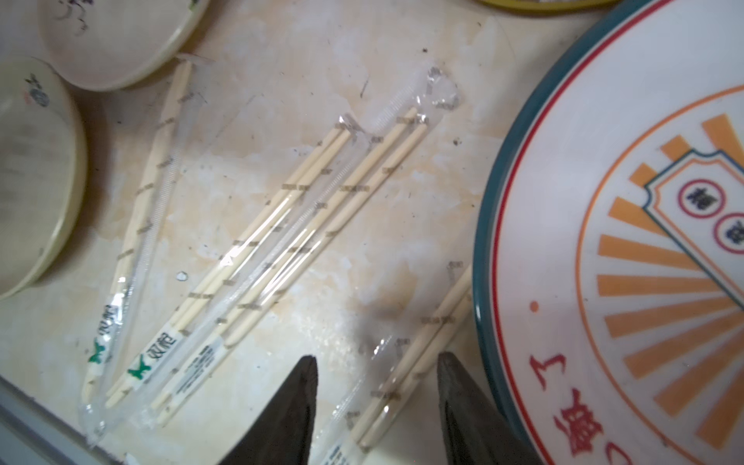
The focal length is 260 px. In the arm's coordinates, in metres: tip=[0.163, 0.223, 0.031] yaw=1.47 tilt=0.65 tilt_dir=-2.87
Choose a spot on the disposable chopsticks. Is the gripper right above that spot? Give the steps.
Disposable chopsticks: at (423, 341)
Going straight down, the gripper lands at: (390, 356)
Gap right in the picture ~ 0.014 m
Gap up in the picture ~ 0.006 m
Picture right, in the arm's axes = (cos(yaw), sin(yaw)) = (cos(1.47), sin(1.47)) = (0.101, 0.995)
Picture up, in the arm's axes = (-sin(yaw), cos(yaw)) = (-0.995, 0.101)
Move = gap right * picture right + gap up * picture up = 0.014 * (0.101, 0.995) + 0.006 * (-0.995, 0.101) = (-0.005, 0.015) m
New position = tip + move = (0.163, 0.223) + (-0.005, 0.015) = (0.158, 0.238) m
Distance to move = sqrt((-0.005)**2 + 0.015**2) = 0.016 m
Lined up (within 0.02 m)? 0.016 < 0.02, so yes
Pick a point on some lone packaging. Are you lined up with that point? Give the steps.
Lone packaging: at (359, 398)
Going straight down, the gripper lands at: (390, 356)
Gap right in the picture ~ -0.014 m
Gap up in the picture ~ -0.019 m
Picture right, in the arm's axes = (cos(yaw), sin(yaw)) = (cos(1.47), sin(1.47)) = (0.101, 0.995)
Picture up, in the arm's axes = (-sin(yaw), cos(yaw)) = (-0.995, 0.101)
Move = gap right * picture right + gap up * picture up = -0.014 * (0.101, 0.995) + (-0.019) * (-0.995, 0.101) = (0.017, -0.016) m
New position = tip + move = (0.163, 0.223) + (0.017, -0.016) = (0.180, 0.207) m
Distance to move = sqrt(0.017**2 + (-0.016)**2) = 0.023 m
Lined up (within 0.02 m)? 0.023 >= 0.02, so no
